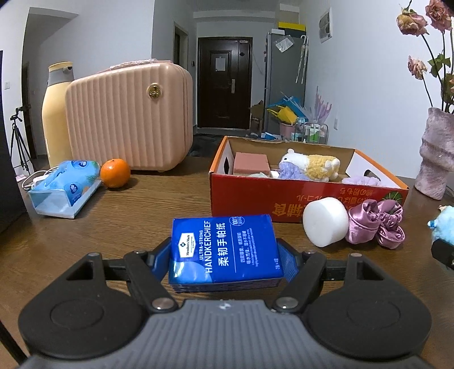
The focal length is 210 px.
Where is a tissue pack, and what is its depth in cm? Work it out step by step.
Pixel: (216, 254)
Edge pixels: (171, 256), (278, 251)
Size in the image = √((278 - 171)² + (256 - 251)²) = 107 px
Real size ≈ 6.8 cm
Depth = focal length · real size / size in the image = 210 · 6.8 / 107 = 13.3 cm
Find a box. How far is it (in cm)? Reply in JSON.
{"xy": [283, 199], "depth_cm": 28.0}
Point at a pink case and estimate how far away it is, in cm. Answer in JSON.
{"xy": [133, 114], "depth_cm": 38.2}
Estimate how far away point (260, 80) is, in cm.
412.7
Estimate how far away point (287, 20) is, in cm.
259.3
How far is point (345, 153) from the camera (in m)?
0.459
